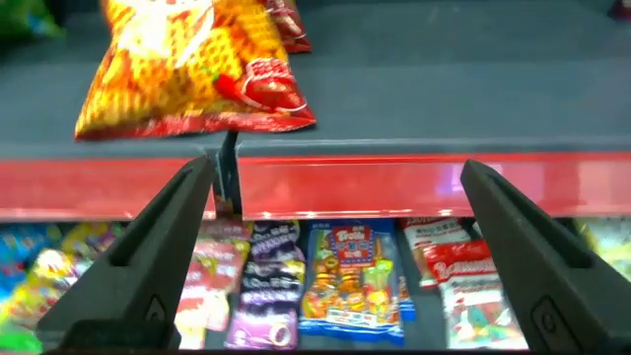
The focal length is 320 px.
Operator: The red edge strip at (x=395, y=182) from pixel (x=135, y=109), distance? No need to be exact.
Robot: 151mm
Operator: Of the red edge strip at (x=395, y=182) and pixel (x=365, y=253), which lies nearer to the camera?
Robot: the red edge strip at (x=395, y=182)
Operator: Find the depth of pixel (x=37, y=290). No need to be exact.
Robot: 487mm
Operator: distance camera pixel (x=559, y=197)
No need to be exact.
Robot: 184mm
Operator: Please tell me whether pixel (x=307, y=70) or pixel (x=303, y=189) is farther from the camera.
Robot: pixel (x=307, y=70)
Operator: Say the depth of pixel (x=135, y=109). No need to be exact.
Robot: 181mm
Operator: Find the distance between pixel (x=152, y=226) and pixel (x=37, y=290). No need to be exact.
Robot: 564mm
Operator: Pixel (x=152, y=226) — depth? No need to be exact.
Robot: 91mm
